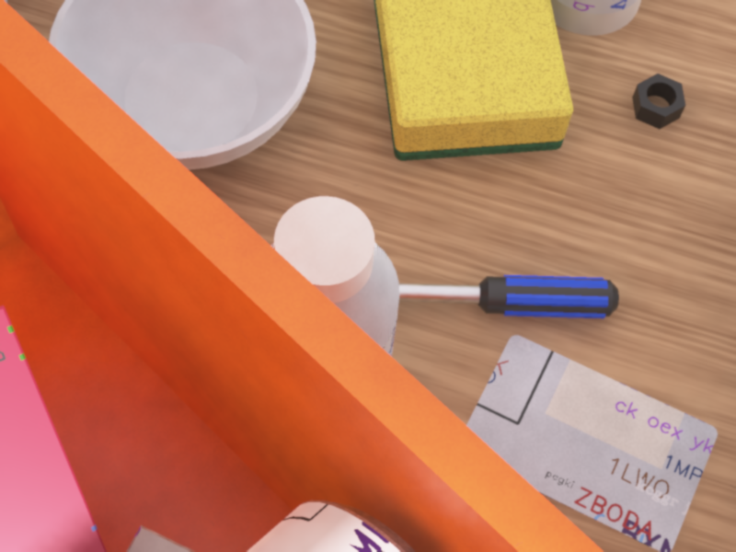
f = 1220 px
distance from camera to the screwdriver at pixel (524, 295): 18 inches
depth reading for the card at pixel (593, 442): 18 inches
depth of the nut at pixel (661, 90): 21 inches
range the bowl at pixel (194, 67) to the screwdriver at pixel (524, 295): 7 inches
